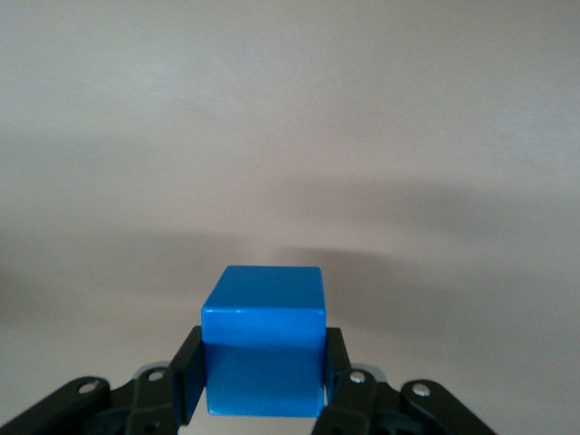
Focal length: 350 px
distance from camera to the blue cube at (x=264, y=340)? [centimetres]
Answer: 13.2 centimetres
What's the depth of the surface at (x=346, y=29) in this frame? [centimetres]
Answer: 22.9 centimetres
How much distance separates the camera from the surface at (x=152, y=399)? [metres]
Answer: 0.104 metres
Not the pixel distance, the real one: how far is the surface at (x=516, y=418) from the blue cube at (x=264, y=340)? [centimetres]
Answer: 27.5 centimetres
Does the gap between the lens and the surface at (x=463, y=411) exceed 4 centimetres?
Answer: Yep
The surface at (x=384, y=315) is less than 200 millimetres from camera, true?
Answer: Nope
